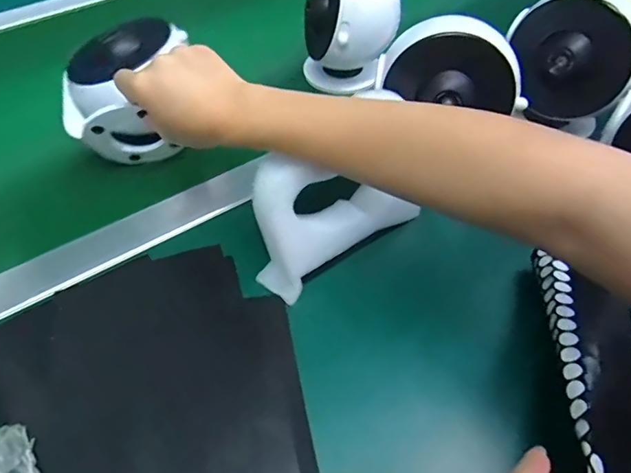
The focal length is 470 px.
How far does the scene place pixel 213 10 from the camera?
96.6 centimetres

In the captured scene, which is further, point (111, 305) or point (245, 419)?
point (111, 305)

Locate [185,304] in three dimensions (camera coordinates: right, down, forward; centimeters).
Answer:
(-9.3, 4.7, 34.2)

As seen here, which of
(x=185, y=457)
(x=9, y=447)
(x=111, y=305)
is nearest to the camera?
(x=9, y=447)

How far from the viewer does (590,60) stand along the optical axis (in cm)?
34.5

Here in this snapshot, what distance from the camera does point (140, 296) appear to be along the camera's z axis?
1.126 ft

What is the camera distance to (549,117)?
15.59 inches

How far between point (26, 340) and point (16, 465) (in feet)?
0.37

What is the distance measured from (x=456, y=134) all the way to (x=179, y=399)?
0.753 ft

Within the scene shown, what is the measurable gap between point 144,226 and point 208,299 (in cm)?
14.1

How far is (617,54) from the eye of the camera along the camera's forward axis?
0.34 m

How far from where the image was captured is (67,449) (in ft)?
0.94

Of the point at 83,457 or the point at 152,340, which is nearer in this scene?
the point at 83,457

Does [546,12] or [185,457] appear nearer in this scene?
[185,457]

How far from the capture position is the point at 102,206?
1.738 feet

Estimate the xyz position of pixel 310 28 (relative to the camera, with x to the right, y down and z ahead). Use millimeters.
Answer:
(-6, -214, 456)

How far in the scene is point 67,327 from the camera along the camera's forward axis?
0.33 meters

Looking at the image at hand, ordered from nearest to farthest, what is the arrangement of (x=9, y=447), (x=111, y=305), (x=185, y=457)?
(x=9, y=447) < (x=185, y=457) < (x=111, y=305)

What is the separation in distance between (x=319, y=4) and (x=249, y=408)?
1.171 ft

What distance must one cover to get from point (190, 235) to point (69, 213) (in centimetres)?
23.4

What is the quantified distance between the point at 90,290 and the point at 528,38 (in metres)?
0.40

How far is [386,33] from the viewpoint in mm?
438

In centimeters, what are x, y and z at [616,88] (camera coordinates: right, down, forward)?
(23.2, -11.5, 34.9)
